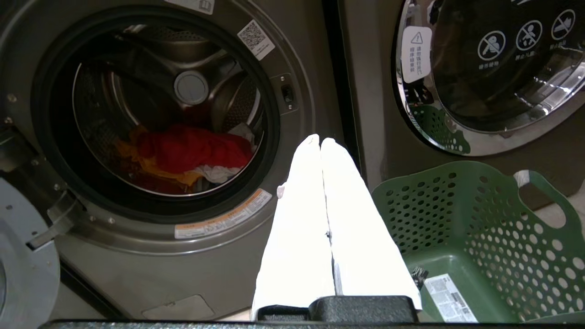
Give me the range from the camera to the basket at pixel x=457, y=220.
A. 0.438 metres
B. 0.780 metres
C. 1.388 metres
B
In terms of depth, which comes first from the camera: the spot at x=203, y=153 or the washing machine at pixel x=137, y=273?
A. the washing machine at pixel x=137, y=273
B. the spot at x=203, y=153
A
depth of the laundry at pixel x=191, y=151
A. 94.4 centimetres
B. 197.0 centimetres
A
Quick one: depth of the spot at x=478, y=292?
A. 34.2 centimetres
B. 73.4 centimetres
B
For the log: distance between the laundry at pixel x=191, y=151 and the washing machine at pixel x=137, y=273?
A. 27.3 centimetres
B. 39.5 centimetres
B
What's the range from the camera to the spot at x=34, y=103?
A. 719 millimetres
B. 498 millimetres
B
